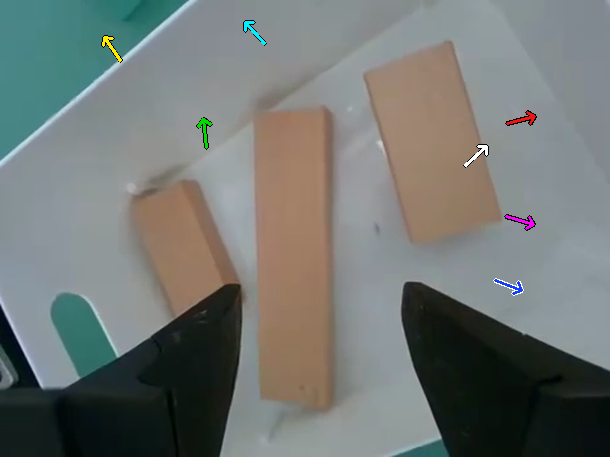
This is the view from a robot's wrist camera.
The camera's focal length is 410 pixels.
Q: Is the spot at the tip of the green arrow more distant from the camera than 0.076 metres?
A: yes
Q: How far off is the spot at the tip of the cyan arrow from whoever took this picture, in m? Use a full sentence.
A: Along the camera's viewing axis, the spot at the tip of the cyan arrow is 0.121 metres out.
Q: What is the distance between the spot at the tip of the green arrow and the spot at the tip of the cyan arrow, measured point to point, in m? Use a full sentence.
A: Measured point to point, the spot at the tip of the green arrow and the spot at the tip of the cyan arrow are 0.051 metres apart.
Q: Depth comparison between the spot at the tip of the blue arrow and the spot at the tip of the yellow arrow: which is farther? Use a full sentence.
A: From the camera's viewpoint, the farther of the spot at the tip of the blue arrow and the spot at the tip of the yellow arrow is the spot at the tip of the yellow arrow.
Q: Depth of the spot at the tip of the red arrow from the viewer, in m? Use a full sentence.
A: From where the picture was taken, the spot at the tip of the red arrow is about 0.161 metres away.
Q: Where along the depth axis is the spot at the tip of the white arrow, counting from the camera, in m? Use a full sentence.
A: Measured from the camera, the spot at the tip of the white arrow is 0.165 metres away.
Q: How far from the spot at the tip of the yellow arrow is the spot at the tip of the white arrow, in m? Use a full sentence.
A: The distance from the spot at the tip of the white arrow to the spot at the tip of the yellow arrow is 0.186 metres.
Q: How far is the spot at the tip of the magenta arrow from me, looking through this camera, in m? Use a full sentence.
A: The picture puts the spot at the tip of the magenta arrow at a depth of 0.164 metres.
